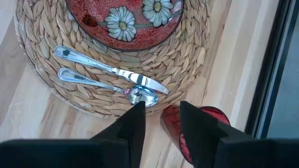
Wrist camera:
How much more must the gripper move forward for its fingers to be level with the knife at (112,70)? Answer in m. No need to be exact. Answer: roughly 0.17 m
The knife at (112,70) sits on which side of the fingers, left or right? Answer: left
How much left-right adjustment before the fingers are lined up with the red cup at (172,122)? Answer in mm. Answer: right: 27 mm
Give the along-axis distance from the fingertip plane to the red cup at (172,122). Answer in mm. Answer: roughly 116 mm
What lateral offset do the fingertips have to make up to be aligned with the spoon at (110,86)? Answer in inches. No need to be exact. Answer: left: 3 in
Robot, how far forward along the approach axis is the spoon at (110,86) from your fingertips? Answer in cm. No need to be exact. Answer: roughly 16 cm
